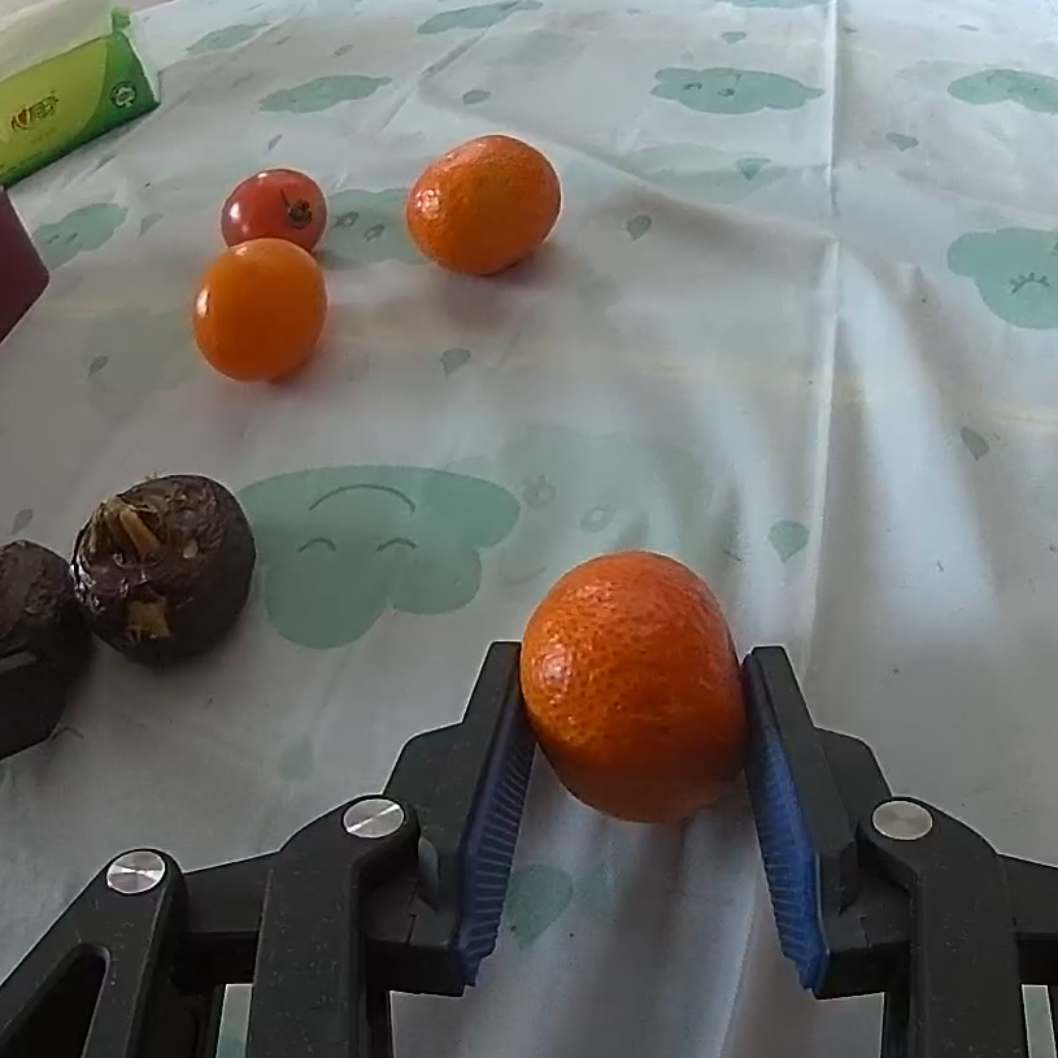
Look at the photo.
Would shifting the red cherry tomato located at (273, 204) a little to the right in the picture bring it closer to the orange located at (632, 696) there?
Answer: yes
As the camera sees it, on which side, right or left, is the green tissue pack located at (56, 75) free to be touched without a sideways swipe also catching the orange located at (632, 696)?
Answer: left
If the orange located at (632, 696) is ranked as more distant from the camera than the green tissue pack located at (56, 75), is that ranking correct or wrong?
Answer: wrong
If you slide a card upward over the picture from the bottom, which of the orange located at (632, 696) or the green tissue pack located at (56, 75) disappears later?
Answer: the green tissue pack
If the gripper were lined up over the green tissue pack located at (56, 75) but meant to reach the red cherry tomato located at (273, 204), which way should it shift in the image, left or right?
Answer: right
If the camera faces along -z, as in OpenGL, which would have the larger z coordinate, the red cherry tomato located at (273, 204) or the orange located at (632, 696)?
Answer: the orange
